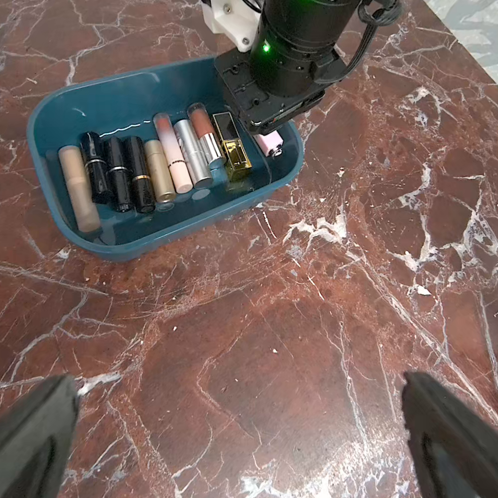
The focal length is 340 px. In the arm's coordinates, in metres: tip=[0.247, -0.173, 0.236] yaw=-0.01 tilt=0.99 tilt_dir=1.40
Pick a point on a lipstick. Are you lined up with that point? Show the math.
Lipstick: at (164, 126)
Spot straight below the gripper: (174, 395)
Error right in the image ≈ -0.034 m
Error up in the image ≈ 0.250 m
Image right, in the arm's axes = (cos(yaw), sin(yaw)) = (cos(-0.01), sin(-0.01)) = (1.000, -0.010)
Image up, in the arm's axes = (-sin(yaw), cos(yaw)) = (0.010, 1.000)
Move = error right * image right + error up * image up = -0.034 * (1.000, -0.010) + 0.250 * (0.010, 1.000) = (-0.032, 0.250) m
Target = tip + move = (0.247, -0.173) + (-0.032, 0.250) = (0.215, 0.077) m
Length of the move = sqrt((-0.032)^2 + 0.250^2) = 0.252 m
Lined up (within 0.02 m)? 0.252 >= 0.02, so no
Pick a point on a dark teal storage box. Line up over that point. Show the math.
Dark teal storage box: at (110, 106)
Spot straight below the gripper: (174, 395)
Error right in the image ≈ -0.092 m
Error up in the image ≈ 0.251 m
Image right, in the arm's axes = (cos(yaw), sin(yaw)) = (cos(-0.01), sin(-0.01)) = (1.000, -0.010)
Image up, in the arm's axes = (-sin(yaw), cos(yaw)) = (0.010, 1.000)
Move = error right * image right + error up * image up = -0.092 * (1.000, -0.010) + 0.251 * (0.010, 1.000) = (-0.089, 0.252) m
Target = tip + move = (0.247, -0.173) + (-0.089, 0.252) = (0.158, 0.079) m
Length of the move = sqrt((-0.089)^2 + 0.252^2) = 0.267 m
Lined up before the move (within 0.02 m)? 0.267 >= 0.02, so no
